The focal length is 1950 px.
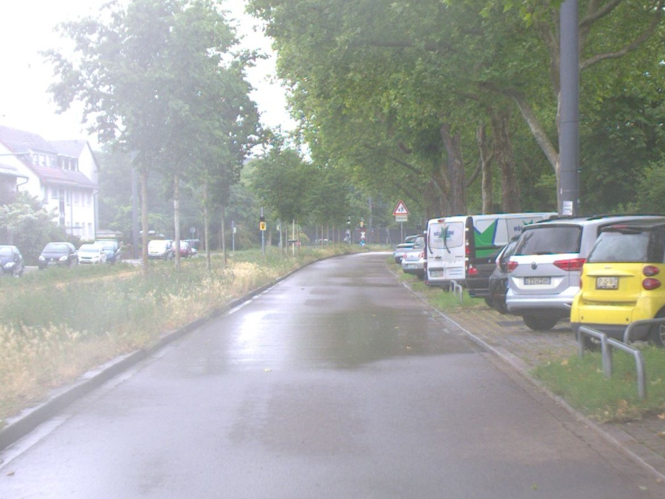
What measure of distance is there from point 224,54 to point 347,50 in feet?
26.7

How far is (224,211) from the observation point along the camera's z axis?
157ft

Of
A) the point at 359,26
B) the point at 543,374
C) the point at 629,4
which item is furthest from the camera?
the point at 359,26

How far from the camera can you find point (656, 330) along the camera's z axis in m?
21.4

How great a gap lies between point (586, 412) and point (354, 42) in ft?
108

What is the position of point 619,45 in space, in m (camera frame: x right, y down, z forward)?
(8.26, -5.84, 56.23)

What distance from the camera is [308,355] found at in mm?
23551

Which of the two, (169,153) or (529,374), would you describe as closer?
(529,374)

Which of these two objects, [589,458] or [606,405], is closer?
[589,458]

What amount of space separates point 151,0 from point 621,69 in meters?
17.7

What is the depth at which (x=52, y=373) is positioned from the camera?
55.7ft

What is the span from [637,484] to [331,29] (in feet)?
119

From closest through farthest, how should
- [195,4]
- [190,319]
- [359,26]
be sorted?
1. [190,319]
2. [195,4]
3. [359,26]

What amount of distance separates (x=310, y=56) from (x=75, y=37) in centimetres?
2403

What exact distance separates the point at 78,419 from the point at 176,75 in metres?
17.8

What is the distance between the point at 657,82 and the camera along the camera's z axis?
58.7 metres

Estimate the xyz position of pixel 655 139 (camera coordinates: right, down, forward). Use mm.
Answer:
(10596, -3592, 64063)

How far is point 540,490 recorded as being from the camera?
1123 centimetres

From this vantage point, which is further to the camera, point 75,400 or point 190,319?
point 190,319

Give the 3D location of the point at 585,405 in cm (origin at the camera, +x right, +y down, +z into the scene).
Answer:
(206, 126, 1586)

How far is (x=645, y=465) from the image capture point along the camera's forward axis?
1252 centimetres

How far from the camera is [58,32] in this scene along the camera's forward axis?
34.1m

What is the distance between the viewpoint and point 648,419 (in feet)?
48.2
